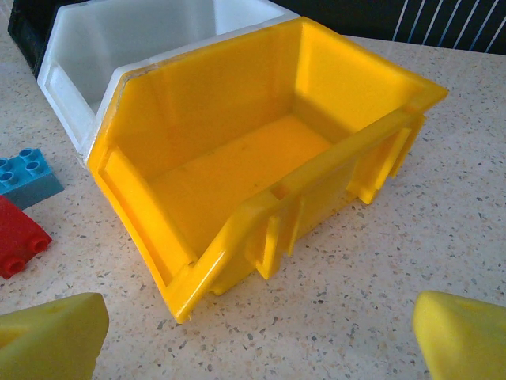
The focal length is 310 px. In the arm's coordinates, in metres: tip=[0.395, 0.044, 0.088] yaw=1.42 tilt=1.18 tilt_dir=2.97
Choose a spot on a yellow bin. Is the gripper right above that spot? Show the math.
Yellow bin: pixel (245, 186)
Where the gripper would land: (253, 368)
Offset right in the image ≈ -0.006 m
Offset up in the image ≈ 0.114 m
Image right, in the arm's axes = (cos(yaw), sin(yaw)) = (cos(1.42), sin(1.42)) = (0.150, 0.989)
Image up, in the arm's axes = (-sin(yaw), cos(yaw)) = (-0.989, 0.150)
Move = offset right × image right + offset up × image up = -0.006 × (0.150, 0.989) + 0.114 × (-0.989, 0.150) = (-0.114, 0.011) m
Goal = tip + move = (0.395, 0.044) + (-0.114, 0.011) = (0.281, 0.055) m
Length of the move = √((-0.114)² + 0.011²) = 0.115 m
Lined up (within 0.02 m)? 0.115 ≥ 0.02, so no
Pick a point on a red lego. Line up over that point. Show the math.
Red lego: pixel (20, 233)
Where the gripper would land: (253, 368)
Offset right in the image ≈ -0.135 m
Offset up in the image ≈ 0.064 m
Image right, in the arm's axes = (cos(yaw), sin(yaw)) = (cos(1.42), sin(1.42)) = (0.150, 0.989)
Image up, in the arm's axes = (-sin(yaw), cos(yaw)) = (-0.989, 0.150)
Move = offset right × image right + offset up × image up = -0.135 × (0.150, 0.989) + 0.064 × (-0.989, 0.150) = (-0.084, -0.124) m
Goal = tip + move = (0.395, 0.044) + (-0.084, -0.124) = (0.311, -0.080) m
Length of the move = √((-0.084)² + (-0.124)²) = 0.150 m
Lined up before the move (within 0.02 m)? 0.150 ≥ 0.02, so no
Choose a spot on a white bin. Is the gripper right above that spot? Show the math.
White bin: pixel (135, 47)
Where the gripper would land: (253, 368)
Offset right in the image ≈ -0.104 m
Offset up in the image ≈ 0.237 m
Image right, in the arm's axes = (cos(yaw), sin(yaw)) = (cos(1.42), sin(1.42)) = (0.150, 0.989)
Image up, in the arm's axes = (-sin(yaw), cos(yaw)) = (-0.989, 0.150)
Move = offset right × image right + offset up × image up = -0.104 × (0.150, 0.989) + 0.237 × (-0.989, 0.150) = (-0.250, -0.067) m
Goal = tip + move = (0.395, 0.044) + (-0.250, -0.067) = (0.145, -0.023) m
Length of the move = √((-0.250)² + (-0.067)²) = 0.259 m
Lined up (within 0.02 m)? 0.259 ≥ 0.02, so no
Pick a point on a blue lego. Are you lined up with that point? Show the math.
Blue lego: pixel (24, 175)
Where the gripper would land: (253, 368)
Offset right in the image ≈ -0.154 m
Offset up in the image ≈ 0.109 m
Image right, in the arm's axes = (cos(yaw), sin(yaw)) = (cos(1.42), sin(1.42)) = (0.150, 0.989)
Image up, in the arm's axes = (-sin(yaw), cos(yaw)) = (-0.989, 0.150)
Move = offset right × image right + offset up × image up = -0.154 × (0.150, 0.989) + 0.109 × (-0.989, 0.150) = (-0.131, -0.136) m
Goal = tip + move = (0.395, 0.044) + (-0.131, -0.136) = (0.264, -0.092) m
Length of the move = √((-0.131)² + (-0.136)²) = 0.189 m
Lined up (within 0.02 m)? 0.189 ≥ 0.02, so no
